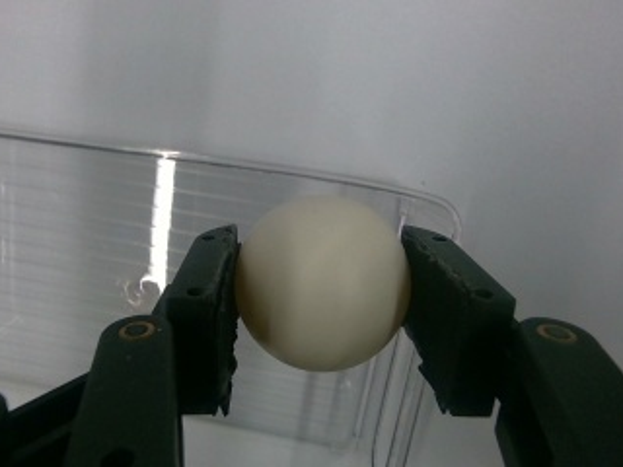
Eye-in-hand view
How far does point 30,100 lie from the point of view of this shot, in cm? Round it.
20 cm

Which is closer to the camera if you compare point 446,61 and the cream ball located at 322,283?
The cream ball located at 322,283

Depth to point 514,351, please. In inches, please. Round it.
3 in

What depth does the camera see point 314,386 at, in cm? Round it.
23 cm

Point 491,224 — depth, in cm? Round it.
20 cm

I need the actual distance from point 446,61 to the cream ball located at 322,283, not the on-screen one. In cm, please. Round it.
15 cm

